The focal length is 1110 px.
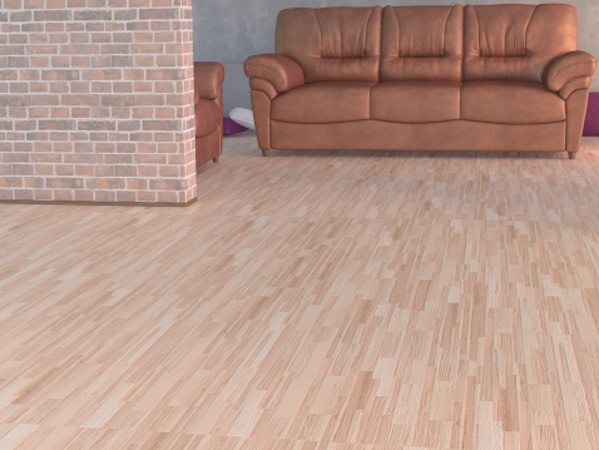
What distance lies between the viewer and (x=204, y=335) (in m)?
3.15

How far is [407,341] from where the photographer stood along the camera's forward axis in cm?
308

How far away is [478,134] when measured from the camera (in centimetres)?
689

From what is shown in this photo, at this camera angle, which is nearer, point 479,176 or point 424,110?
point 479,176

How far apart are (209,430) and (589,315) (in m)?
1.39

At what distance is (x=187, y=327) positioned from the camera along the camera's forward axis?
3232 millimetres

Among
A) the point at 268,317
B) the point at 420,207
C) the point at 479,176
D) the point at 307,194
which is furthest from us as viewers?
the point at 479,176

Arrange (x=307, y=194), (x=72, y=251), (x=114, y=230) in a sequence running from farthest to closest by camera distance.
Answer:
1. (x=307, y=194)
2. (x=114, y=230)
3. (x=72, y=251)

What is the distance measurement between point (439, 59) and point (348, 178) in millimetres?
1725

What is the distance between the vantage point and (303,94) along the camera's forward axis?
7021 millimetres

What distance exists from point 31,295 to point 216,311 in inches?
25.9

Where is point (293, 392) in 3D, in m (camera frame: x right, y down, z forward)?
(-0.01, 0.40, 2.67)

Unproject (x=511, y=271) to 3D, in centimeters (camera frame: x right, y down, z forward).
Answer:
(74, 16, 390)

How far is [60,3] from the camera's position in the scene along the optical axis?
522 cm

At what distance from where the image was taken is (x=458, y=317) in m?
3.31

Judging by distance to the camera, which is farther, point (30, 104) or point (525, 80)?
point (525, 80)

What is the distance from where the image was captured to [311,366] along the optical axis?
2866 mm

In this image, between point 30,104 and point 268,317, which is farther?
point 30,104

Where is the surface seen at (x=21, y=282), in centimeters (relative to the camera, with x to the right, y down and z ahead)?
(-95, 20, 380)

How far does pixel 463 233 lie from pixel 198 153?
2.19 metres

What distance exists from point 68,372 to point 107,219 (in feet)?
7.19

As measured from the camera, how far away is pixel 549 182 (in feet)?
19.5

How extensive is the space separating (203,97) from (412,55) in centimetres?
167
